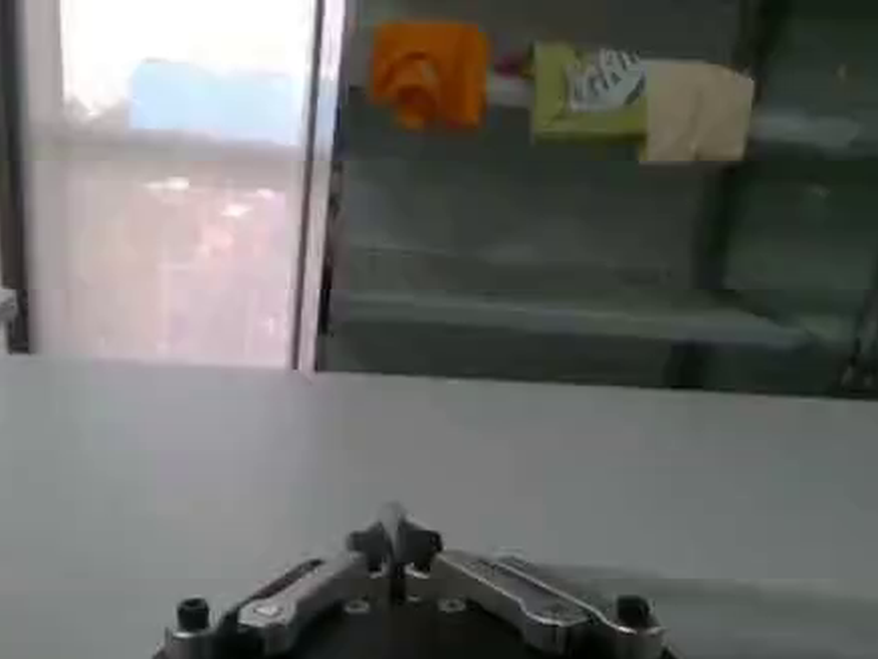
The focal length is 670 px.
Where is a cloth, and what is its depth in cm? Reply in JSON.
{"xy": [426, 55], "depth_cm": 98.4}
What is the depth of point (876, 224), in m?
1.12
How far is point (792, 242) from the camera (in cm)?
130.3
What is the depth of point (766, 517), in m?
0.42
